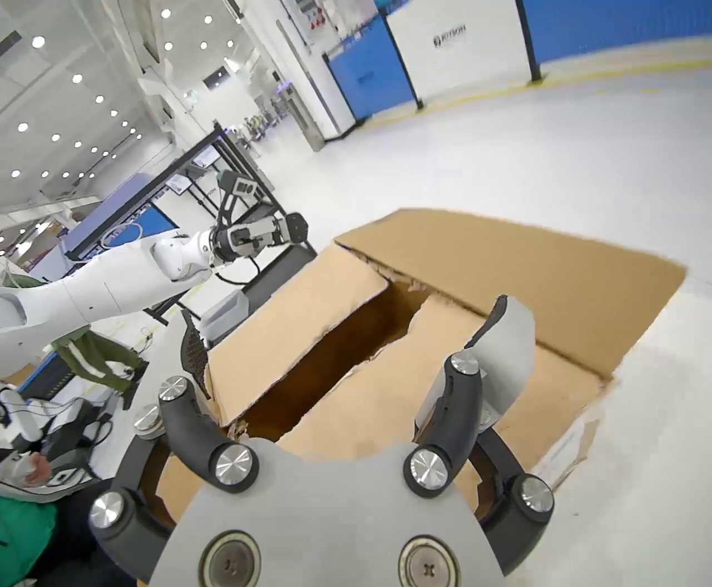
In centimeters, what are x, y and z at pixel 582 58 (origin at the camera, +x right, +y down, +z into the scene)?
(188.3, -176.4, 179.7)

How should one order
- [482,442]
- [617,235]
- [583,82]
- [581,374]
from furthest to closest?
[583,82] → [617,235] → [581,374] → [482,442]

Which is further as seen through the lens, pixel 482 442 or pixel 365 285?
pixel 365 285

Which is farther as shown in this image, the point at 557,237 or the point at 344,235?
the point at 344,235

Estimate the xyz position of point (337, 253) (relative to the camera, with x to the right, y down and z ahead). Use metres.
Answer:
(-0.006, -0.042, 0.353)

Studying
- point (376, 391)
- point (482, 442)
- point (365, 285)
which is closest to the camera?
point (482, 442)

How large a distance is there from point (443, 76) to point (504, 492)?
3.715 m

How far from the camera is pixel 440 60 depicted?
264.5cm

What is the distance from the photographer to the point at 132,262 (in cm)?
46.4

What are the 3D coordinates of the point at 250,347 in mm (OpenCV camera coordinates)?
(-106, 72, 315)

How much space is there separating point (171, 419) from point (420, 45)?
3.780 m

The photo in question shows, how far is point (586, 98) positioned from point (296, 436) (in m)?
2.666

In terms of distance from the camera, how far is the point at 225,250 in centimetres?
47.0

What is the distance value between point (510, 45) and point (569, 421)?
3.213m

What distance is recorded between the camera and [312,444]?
187 mm

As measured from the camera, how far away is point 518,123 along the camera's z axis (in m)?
1.916

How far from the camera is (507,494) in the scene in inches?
2.76

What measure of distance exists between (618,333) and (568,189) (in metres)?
1.578

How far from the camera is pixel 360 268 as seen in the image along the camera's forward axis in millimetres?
308

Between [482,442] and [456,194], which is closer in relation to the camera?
[482,442]

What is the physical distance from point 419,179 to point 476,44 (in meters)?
1.539

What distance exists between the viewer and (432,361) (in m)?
0.180

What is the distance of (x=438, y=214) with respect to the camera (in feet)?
1.031
